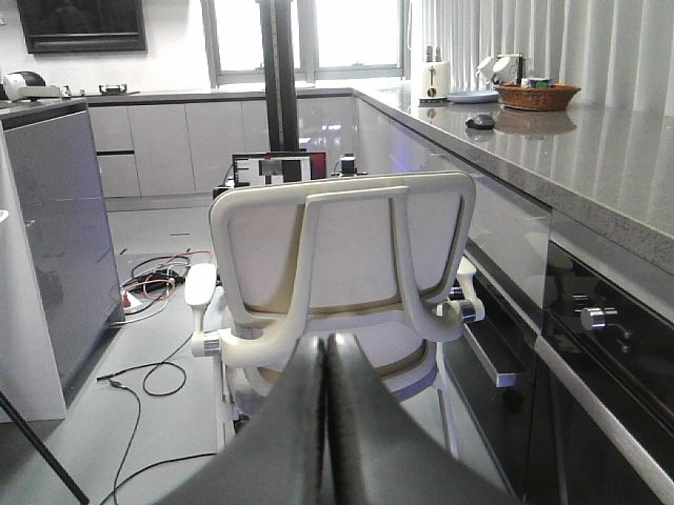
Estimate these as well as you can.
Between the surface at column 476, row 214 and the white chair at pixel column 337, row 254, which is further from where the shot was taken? the surface at column 476, row 214
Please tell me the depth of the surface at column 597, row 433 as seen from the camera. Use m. around 0.759 m
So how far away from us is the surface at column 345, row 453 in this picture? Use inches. around 3.1 in
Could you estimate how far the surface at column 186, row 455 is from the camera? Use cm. around 146.2 cm
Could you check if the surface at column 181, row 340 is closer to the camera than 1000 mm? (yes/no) no
